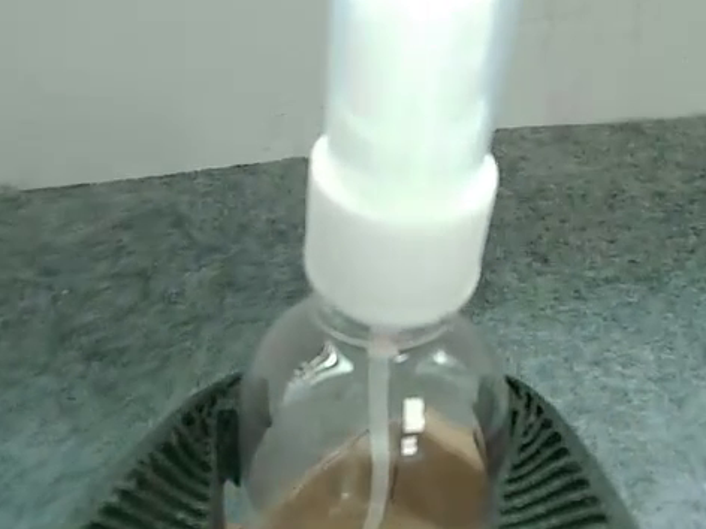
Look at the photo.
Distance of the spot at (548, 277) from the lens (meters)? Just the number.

0.239

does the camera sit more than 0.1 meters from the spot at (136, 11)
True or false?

True.

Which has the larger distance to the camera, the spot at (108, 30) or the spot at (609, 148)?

spot at (609, 148)

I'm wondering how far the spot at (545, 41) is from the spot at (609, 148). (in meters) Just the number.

0.056

